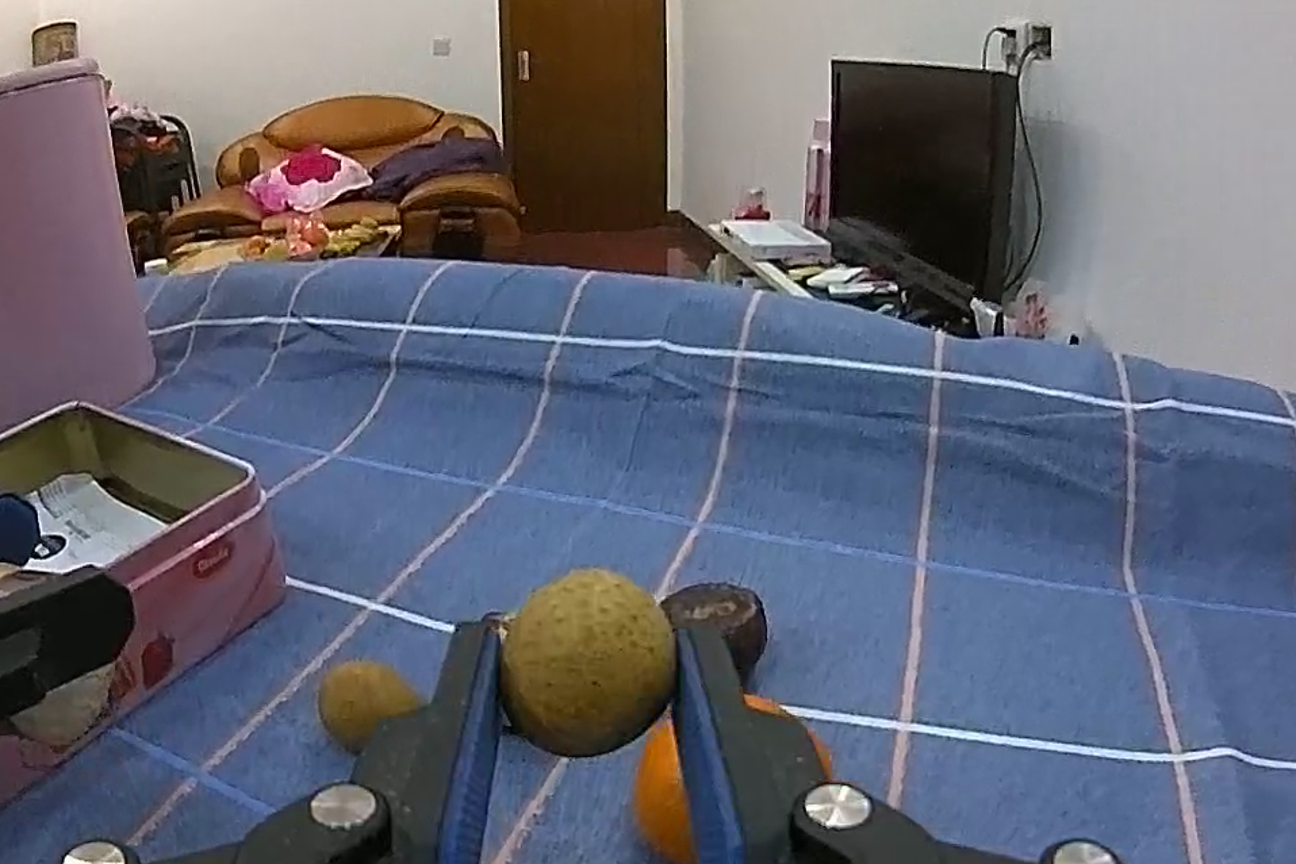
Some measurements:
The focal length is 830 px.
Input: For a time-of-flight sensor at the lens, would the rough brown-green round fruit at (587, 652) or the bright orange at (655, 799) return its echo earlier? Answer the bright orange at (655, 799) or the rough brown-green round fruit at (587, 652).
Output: the rough brown-green round fruit
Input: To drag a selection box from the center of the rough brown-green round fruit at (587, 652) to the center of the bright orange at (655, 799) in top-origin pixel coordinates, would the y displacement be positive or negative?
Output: positive
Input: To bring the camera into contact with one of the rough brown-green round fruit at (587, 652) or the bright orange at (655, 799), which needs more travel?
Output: the bright orange
